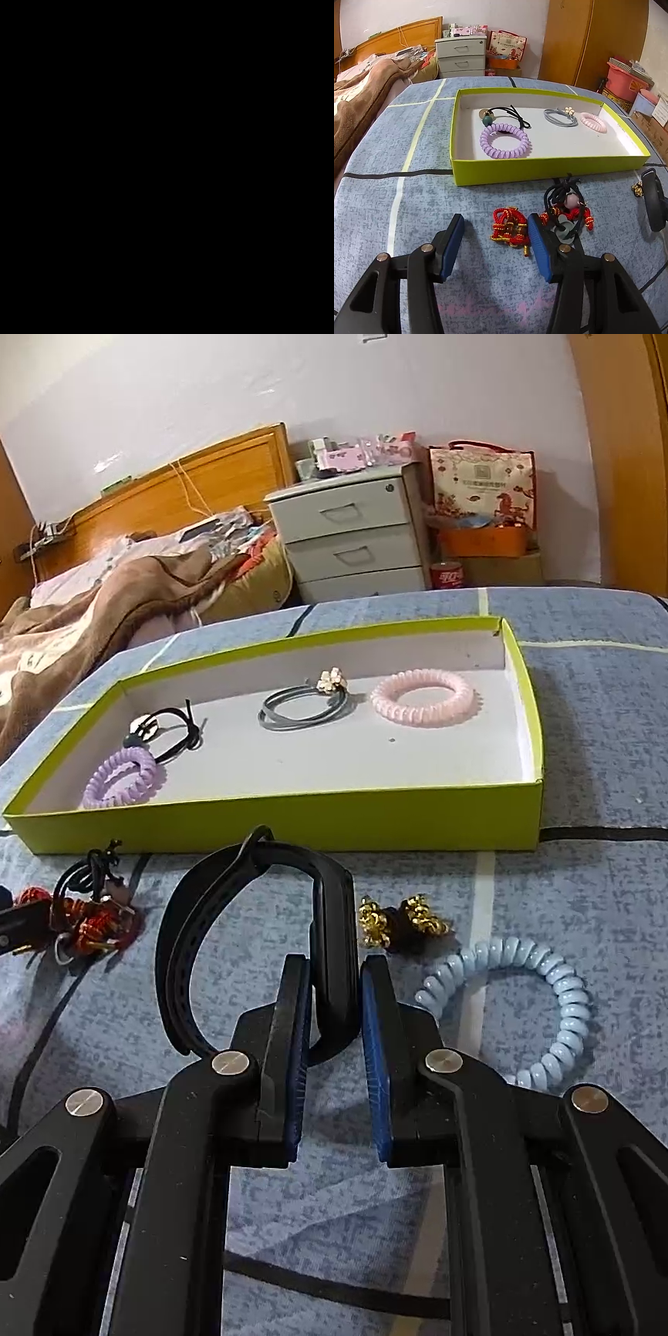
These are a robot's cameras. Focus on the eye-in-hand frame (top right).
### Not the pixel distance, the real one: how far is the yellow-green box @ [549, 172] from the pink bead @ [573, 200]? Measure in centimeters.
Best guess: 3.4 cm.

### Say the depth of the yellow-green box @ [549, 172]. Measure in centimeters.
Somewhere near 14.1 cm.

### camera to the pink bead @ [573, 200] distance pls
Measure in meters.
Around 0.123 m.

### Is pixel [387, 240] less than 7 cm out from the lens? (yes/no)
no

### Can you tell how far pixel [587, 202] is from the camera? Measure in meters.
About 0.137 m from the camera.

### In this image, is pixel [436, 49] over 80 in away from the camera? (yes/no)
no

